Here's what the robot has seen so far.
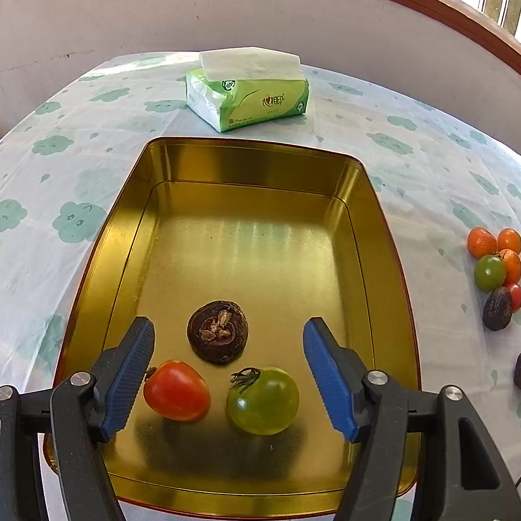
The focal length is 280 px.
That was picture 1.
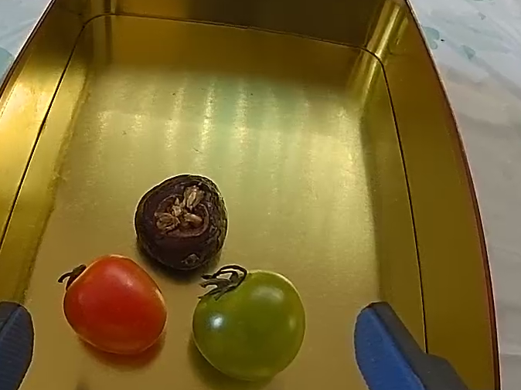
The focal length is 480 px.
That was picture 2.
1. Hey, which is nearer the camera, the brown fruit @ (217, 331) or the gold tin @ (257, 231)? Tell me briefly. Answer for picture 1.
Going with the brown fruit.
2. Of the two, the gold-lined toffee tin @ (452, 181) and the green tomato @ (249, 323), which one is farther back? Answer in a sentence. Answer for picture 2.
The gold-lined toffee tin is further.
